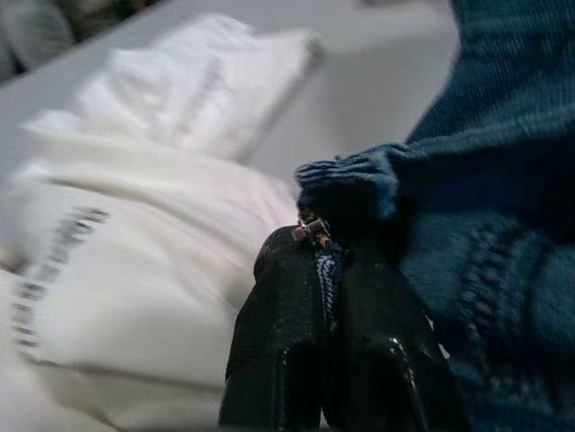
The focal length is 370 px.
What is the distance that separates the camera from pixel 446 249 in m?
0.076

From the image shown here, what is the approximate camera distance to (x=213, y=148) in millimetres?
254

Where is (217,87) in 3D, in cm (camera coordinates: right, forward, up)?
(-5.8, 29.5, 10.5)

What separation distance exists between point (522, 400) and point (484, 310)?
0.057 ft

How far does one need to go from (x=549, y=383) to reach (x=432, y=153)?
0.047 meters

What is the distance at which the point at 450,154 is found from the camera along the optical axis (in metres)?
0.072

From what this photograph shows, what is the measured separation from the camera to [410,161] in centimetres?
7.5

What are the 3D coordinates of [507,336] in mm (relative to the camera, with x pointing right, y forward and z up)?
(42, 70, -23)

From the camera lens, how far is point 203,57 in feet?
1.088

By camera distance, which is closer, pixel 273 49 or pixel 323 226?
pixel 323 226

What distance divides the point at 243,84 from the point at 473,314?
0.264 metres

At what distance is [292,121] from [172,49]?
0.583ft

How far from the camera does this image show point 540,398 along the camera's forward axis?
67 mm

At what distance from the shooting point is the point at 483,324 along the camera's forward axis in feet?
0.236

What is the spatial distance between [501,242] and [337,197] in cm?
3.3

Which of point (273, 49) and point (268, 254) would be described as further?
point (273, 49)

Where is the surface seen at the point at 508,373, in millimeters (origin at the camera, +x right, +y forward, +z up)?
(42, 71, -30)

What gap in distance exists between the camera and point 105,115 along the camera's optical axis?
292mm

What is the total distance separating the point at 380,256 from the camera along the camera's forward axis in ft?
0.240

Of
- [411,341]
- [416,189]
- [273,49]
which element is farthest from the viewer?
[273,49]

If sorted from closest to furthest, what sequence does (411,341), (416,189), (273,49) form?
(411,341)
(416,189)
(273,49)
